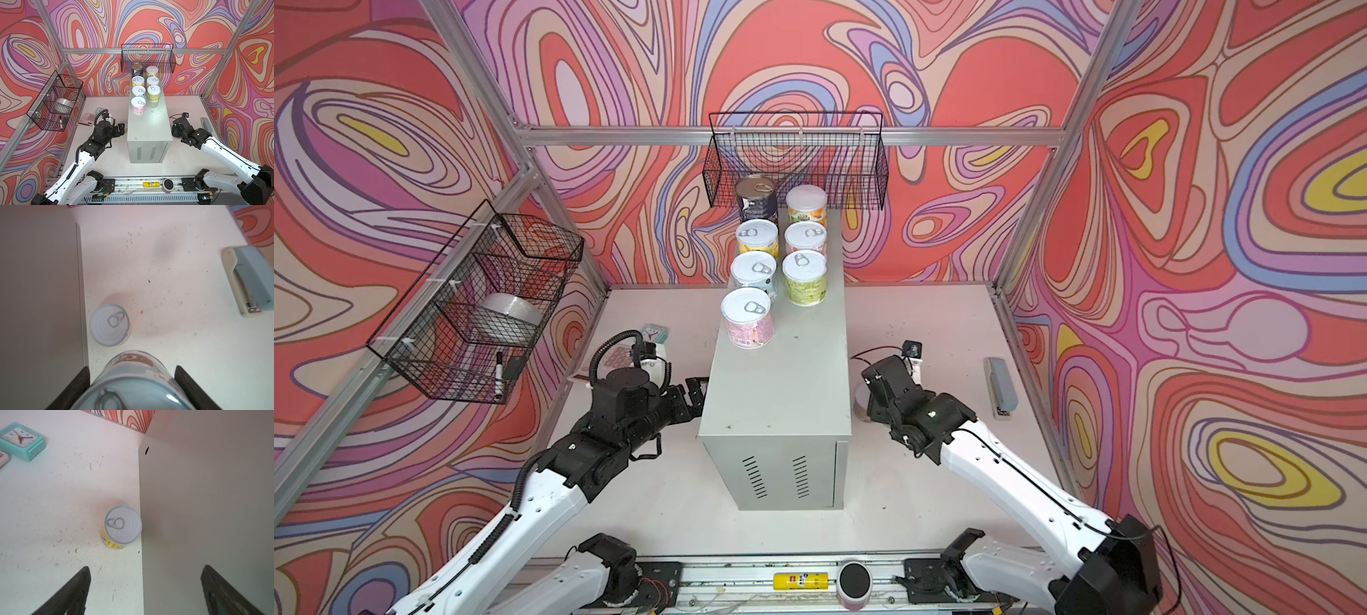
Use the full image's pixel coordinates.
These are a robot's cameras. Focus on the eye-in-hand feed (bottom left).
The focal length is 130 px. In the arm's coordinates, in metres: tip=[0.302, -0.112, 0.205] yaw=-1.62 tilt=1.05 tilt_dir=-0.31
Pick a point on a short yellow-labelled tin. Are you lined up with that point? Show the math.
Short yellow-labelled tin: at (122, 526)
Going straight down, the gripper lands at: (103, 579)
Gap right in the image ≈ 0.014 m
Gap up in the image ≈ 0.082 m
Image right, in the arm's axes = (cos(yaw), sin(yaw)) = (cos(-1.62), sin(-1.62)) = (-0.049, -0.999)
Image up, in the arm's axes = (-sin(yaw), cos(yaw)) = (0.999, -0.049)
Move = gap right × image right + gap up × image up = 0.014 × (-0.049, -0.999) + 0.082 × (0.999, -0.049) = (0.081, -0.018) m
Goal = tip + move = (0.302, -0.112) + (0.081, -0.018) = (0.383, -0.130) m
Length of the move = √(0.081² + (-0.018)²) = 0.083 m
Lined up (within 0.02 m)? 0.083 ≥ 0.02, so no
